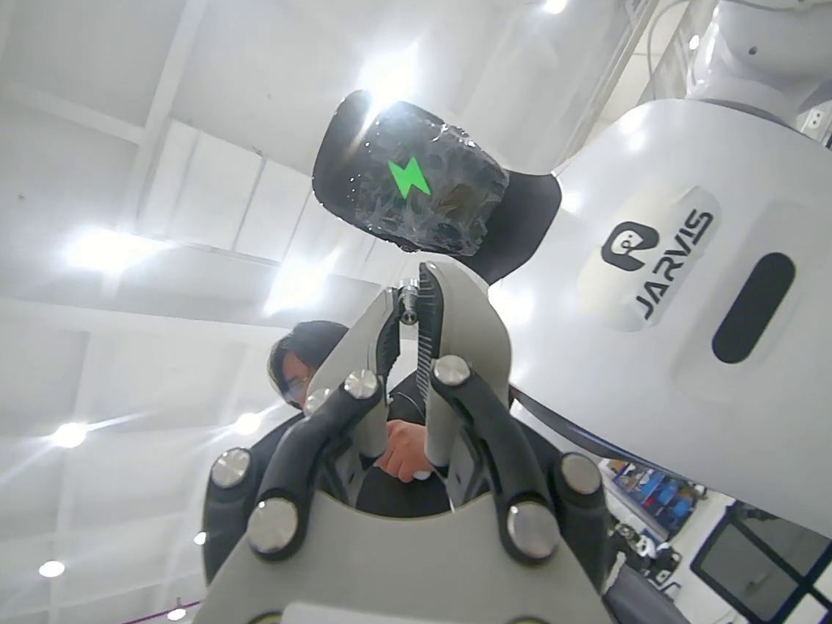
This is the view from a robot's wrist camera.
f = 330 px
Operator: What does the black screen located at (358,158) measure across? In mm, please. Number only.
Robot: 156
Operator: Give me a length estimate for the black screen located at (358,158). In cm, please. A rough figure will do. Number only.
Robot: 22
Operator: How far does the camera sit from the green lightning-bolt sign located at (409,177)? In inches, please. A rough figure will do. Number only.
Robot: 15
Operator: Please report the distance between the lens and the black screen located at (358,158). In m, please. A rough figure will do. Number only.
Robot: 0.38
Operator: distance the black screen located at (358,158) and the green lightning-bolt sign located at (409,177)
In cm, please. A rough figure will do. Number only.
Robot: 6
